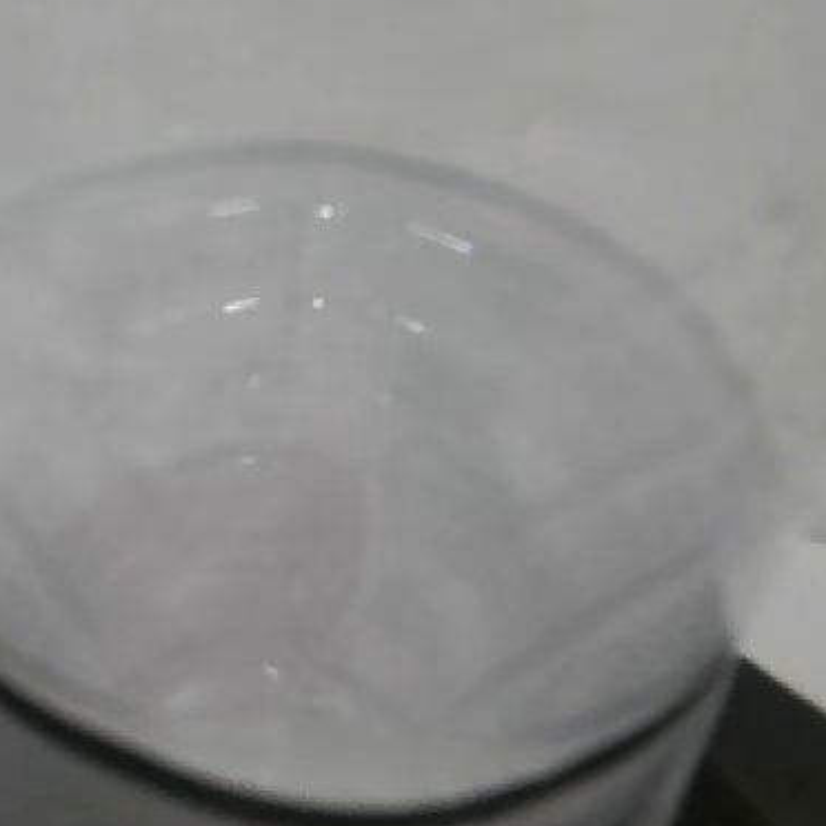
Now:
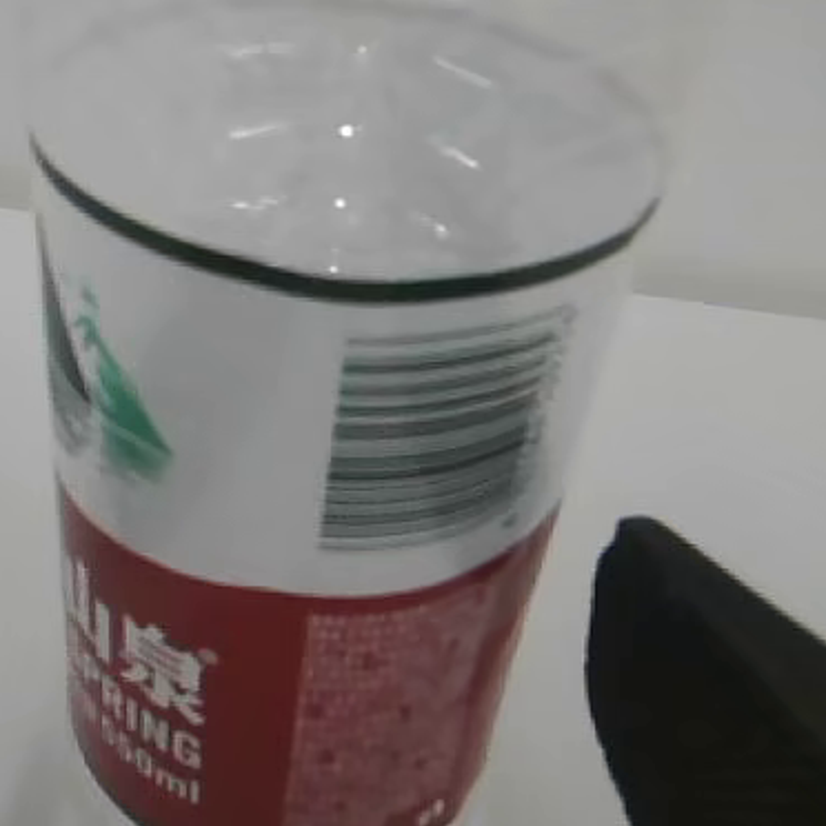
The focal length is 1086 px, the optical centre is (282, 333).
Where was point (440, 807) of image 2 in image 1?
out of view
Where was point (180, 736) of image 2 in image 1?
out of view
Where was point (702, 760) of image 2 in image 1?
on the gripper
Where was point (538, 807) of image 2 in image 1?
out of view
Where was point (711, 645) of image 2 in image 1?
on the gripper
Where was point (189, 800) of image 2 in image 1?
out of view
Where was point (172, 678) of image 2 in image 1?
out of view
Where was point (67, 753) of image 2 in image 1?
out of view
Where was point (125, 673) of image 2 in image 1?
out of view
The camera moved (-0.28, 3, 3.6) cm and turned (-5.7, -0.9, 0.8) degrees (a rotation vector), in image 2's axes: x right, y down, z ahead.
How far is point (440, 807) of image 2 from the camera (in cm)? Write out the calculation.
Match in image 1: out of view, so can't triangulate
Depth ≈ 14.1 cm
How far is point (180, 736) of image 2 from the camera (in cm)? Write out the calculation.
Match in image 1: out of view, so can't triangulate
Depth ≈ 12.6 cm
